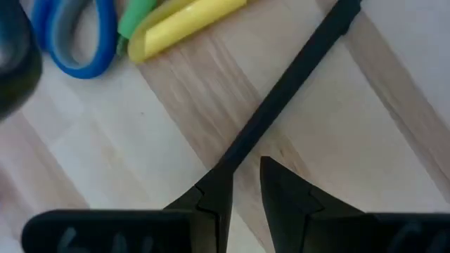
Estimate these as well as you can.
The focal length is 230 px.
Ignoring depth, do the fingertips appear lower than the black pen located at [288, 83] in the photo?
Yes.
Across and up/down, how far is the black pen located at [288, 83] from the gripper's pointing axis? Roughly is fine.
0.02 m right / 0.04 m up.
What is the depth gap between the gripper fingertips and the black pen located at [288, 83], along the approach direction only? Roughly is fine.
0.01 m.
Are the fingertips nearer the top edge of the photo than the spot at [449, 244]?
Yes.
